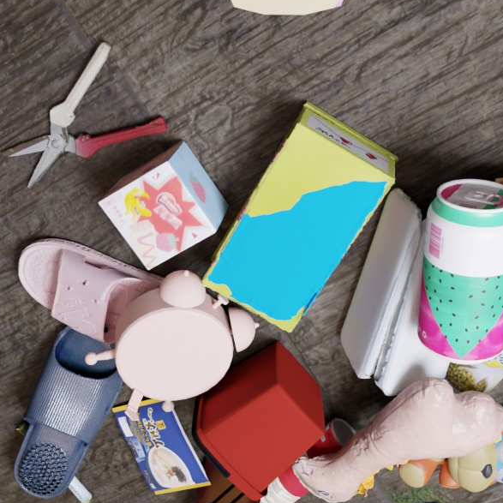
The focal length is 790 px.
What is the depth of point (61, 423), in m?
0.93
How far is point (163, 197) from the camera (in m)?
0.81
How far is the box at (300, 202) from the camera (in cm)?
84.8
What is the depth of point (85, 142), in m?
0.85
